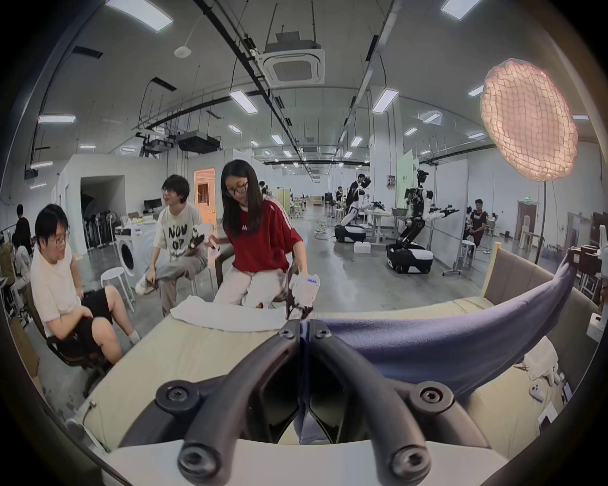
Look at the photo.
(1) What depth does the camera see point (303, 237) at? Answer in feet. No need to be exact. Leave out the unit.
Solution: 15
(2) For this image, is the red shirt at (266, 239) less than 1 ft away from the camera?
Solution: No.
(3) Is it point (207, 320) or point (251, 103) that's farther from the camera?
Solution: point (251, 103)
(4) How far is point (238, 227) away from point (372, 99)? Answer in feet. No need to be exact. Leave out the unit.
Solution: 21
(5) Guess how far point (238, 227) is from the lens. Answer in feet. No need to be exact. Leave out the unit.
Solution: 3
